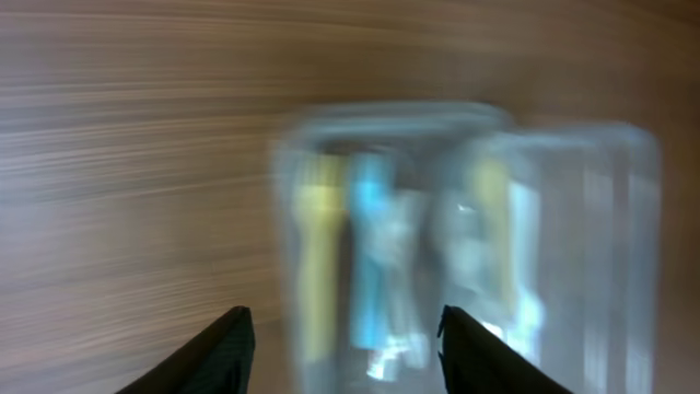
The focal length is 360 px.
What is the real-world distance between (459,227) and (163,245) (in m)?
0.24

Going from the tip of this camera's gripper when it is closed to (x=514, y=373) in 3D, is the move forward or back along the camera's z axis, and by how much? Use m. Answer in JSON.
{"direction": "back", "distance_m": 0.035}

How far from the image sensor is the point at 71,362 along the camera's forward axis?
223 millimetres

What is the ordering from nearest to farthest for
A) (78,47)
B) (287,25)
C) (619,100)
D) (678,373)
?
(78,47) < (287,25) < (619,100) < (678,373)

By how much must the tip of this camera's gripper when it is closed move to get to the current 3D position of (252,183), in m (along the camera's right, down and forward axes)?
(-0.070, -0.044, 0.160)

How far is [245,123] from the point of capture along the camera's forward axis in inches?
9.82

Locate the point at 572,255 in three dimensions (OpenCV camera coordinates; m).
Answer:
(0.243, 0.063, 0.386)

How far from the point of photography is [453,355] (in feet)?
0.28

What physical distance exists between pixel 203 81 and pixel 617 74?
16.79 inches

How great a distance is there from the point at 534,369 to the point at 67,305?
265 mm

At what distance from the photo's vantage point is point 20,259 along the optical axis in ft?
0.69

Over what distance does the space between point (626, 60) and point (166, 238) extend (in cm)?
49.3

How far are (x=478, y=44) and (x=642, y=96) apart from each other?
0.24 meters

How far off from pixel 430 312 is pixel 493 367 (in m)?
0.27

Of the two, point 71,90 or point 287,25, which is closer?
point 71,90

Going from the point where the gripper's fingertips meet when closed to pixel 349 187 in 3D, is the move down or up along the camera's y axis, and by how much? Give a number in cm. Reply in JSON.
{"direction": "up", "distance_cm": 4.2}

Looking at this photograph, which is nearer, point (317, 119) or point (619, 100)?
point (317, 119)

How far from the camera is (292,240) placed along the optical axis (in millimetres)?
269

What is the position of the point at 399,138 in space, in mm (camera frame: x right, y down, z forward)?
(41, -49, 295)

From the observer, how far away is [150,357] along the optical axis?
23.9cm

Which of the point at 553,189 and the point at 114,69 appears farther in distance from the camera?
the point at 553,189

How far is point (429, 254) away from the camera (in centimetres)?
31.3

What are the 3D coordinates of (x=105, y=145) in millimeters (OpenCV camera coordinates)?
(-153, -33, 220)

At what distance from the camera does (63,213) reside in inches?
8.46

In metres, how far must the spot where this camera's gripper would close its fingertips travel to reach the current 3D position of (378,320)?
0.22

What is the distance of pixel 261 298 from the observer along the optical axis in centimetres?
26.4

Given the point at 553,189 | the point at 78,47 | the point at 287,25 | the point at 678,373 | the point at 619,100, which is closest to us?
the point at 78,47
